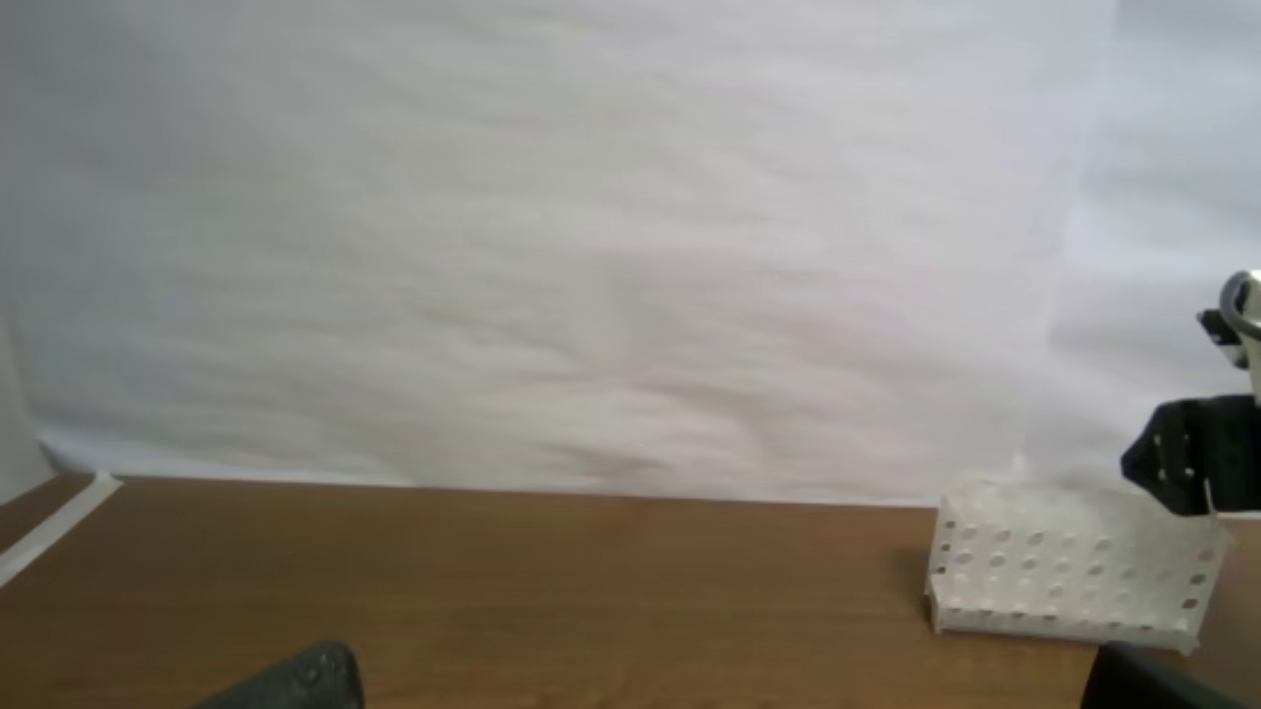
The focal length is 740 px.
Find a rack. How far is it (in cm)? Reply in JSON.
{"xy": [1069, 568], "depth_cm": 50.0}
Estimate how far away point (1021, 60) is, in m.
0.550
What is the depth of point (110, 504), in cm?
62.1
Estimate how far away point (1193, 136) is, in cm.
57.3
